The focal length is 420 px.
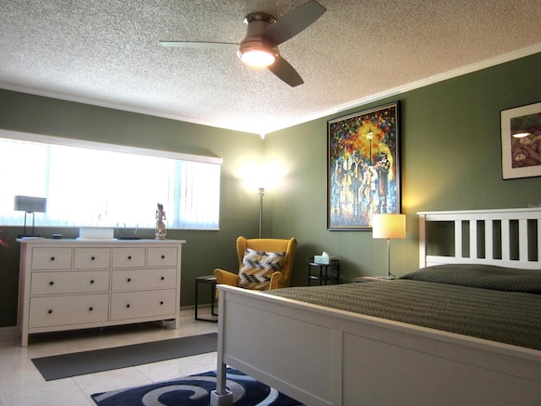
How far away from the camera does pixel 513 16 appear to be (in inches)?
106

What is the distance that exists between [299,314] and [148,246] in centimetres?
272

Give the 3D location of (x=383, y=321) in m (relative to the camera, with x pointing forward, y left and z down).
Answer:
(1.50, -0.41, 0.43)

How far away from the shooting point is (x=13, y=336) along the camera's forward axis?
3872 millimetres

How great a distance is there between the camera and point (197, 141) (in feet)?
17.1

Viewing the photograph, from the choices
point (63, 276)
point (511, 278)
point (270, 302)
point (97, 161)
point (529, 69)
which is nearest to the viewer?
point (270, 302)

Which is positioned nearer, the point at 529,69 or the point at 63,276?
the point at 529,69

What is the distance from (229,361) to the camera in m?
2.35

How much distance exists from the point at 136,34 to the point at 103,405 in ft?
7.92

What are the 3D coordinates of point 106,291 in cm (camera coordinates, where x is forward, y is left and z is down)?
(396, 157, 85)

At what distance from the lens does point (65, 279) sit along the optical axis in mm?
3750

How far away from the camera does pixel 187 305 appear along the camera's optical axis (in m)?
4.99

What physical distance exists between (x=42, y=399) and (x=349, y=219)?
10.3 ft

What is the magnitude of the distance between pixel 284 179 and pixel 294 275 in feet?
4.02

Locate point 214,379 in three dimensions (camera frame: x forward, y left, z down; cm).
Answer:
(281, 38, 120)

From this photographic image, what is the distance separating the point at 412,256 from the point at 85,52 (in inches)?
128

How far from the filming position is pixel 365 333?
1.57 m

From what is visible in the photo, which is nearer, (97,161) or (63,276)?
(63,276)

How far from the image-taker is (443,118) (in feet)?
12.1

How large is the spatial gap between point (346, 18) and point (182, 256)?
10.9 feet

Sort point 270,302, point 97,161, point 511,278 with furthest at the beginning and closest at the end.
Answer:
point 97,161 → point 511,278 → point 270,302

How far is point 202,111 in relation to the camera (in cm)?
482

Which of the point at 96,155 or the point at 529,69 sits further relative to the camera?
the point at 96,155
